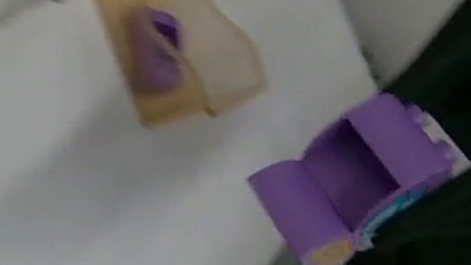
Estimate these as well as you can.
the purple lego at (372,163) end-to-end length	5.5 centimetres
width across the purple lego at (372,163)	3.5 centimetres
